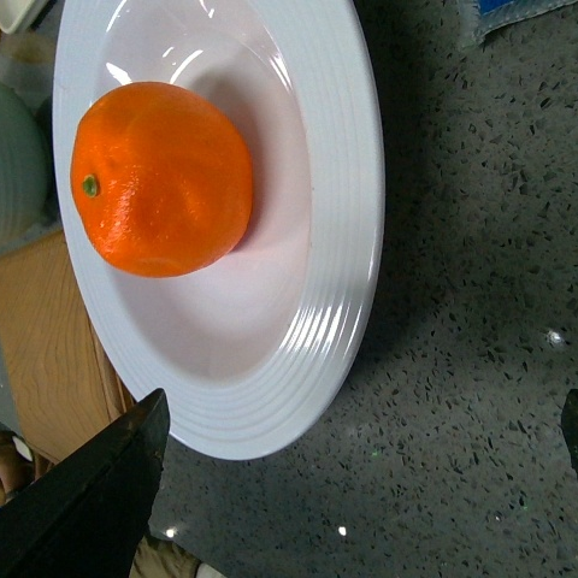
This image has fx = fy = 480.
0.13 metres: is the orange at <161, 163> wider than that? No.
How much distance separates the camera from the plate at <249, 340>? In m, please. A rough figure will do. 0.20 metres.
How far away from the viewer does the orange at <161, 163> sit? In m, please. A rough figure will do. 0.16 metres.
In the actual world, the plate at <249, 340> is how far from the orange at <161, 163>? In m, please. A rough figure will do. 0.08 metres.
